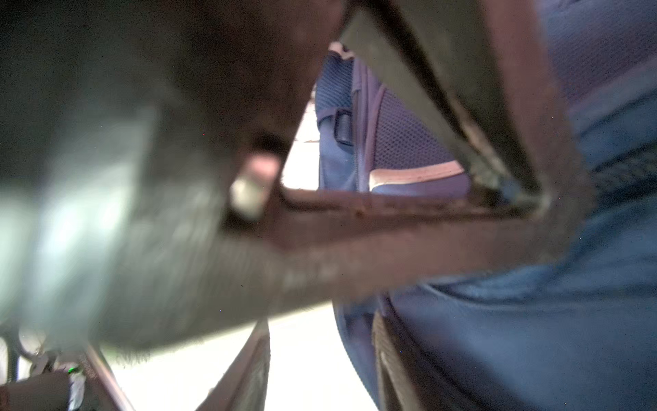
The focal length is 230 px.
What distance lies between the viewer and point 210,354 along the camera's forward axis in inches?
9.41

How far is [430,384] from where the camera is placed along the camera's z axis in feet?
0.206

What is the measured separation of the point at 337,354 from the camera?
196 mm

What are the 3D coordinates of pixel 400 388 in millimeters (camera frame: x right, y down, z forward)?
(24, 53, 70)

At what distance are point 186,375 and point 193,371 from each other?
0.010 meters

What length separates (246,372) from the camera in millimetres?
68

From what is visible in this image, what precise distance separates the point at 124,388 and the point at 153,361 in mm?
51

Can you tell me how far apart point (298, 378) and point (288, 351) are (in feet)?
0.070

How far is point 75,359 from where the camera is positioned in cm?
30.0

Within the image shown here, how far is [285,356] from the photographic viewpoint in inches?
8.31

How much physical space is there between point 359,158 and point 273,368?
0.193 m

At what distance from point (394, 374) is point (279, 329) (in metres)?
0.170

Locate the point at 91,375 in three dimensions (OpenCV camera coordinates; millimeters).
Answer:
(-286, 205, 287)

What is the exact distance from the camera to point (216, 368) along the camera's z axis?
0.233m

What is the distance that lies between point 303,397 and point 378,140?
0.207 metres

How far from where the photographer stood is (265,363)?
0.290 ft

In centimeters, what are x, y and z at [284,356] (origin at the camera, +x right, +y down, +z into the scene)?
(-3.4, 13.4, 21.2)

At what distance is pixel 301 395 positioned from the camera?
198mm
